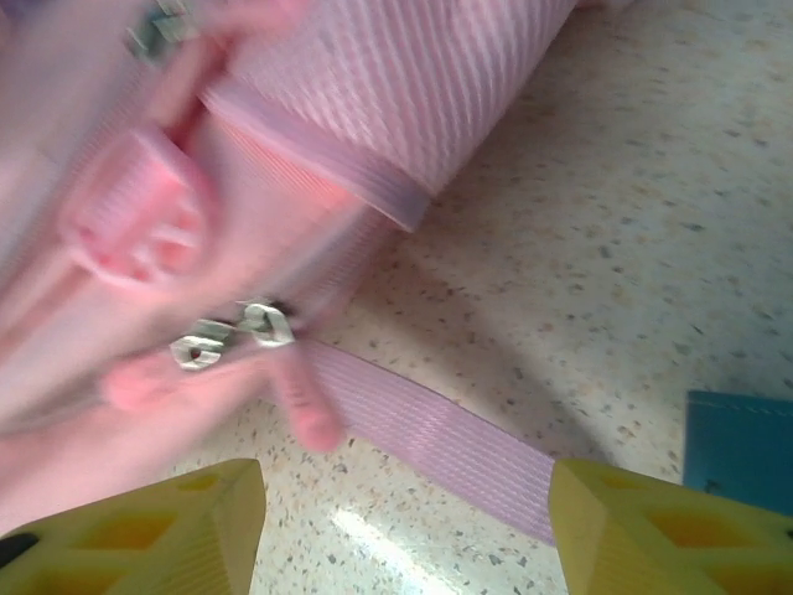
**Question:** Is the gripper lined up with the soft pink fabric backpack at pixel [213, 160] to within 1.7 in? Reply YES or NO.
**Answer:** NO.

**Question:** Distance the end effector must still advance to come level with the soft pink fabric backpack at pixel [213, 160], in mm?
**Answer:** 47 mm.

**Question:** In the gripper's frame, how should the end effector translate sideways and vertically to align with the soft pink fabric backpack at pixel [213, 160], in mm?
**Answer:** 44 mm left, 52 mm up.

